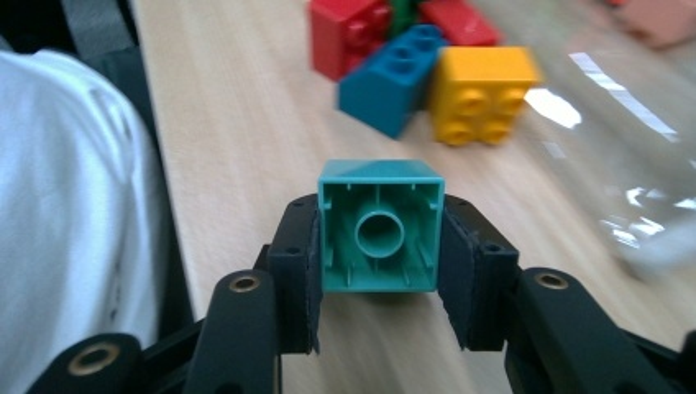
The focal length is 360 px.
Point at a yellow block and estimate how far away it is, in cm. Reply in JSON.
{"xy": [485, 77], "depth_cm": 12.2}
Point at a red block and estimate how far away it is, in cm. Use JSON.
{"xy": [348, 22], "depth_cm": 13.9}
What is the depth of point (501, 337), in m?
0.074
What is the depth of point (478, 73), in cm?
12.4
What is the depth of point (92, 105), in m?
0.197
